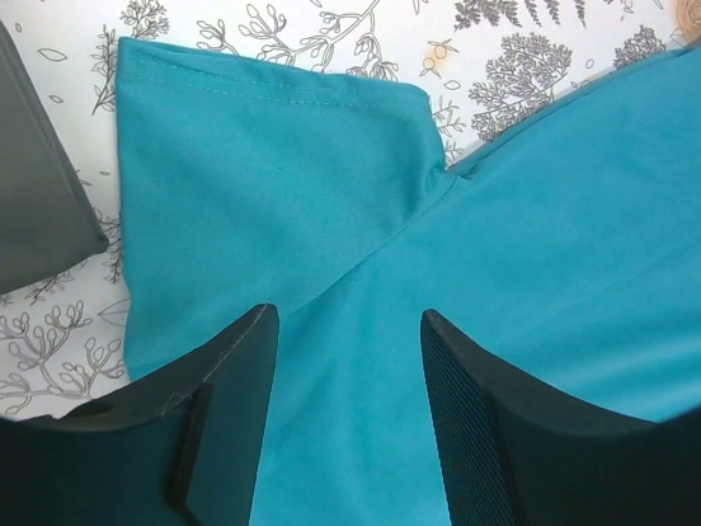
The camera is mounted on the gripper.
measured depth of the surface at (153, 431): 0.060 m
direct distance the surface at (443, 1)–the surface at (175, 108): 0.144 m
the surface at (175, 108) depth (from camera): 0.213 m
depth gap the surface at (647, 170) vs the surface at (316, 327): 0.060 m
